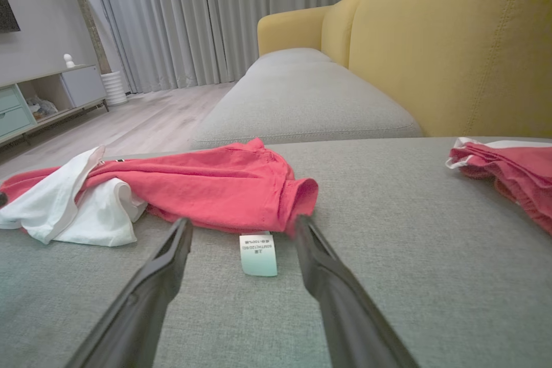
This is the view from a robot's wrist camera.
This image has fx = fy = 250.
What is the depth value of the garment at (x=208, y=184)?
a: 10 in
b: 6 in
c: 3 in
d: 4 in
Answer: a
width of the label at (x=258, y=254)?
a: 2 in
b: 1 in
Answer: b
